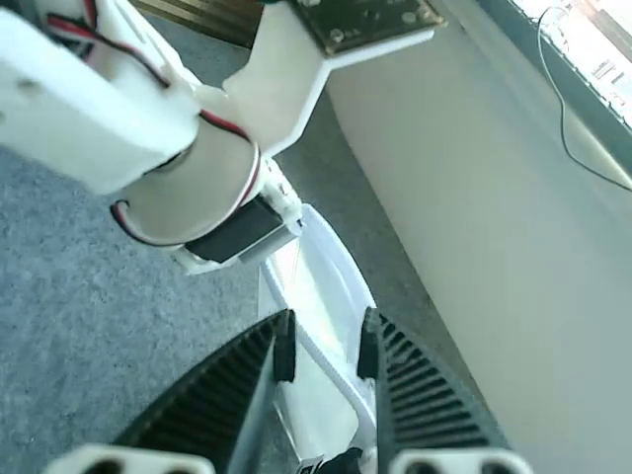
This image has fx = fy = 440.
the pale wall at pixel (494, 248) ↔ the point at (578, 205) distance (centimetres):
10.2
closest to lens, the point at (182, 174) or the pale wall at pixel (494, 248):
point at (182, 174)
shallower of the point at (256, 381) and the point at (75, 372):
point at (256, 381)
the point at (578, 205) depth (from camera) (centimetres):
43.9
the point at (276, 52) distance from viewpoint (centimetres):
13.9
